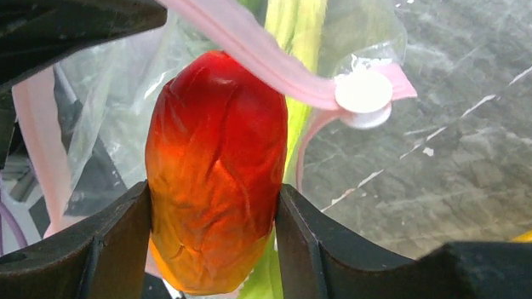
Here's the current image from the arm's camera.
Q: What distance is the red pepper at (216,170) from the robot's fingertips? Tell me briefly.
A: The separation between the fingertips and the red pepper at (216,170) measures 3.5 centimetres.
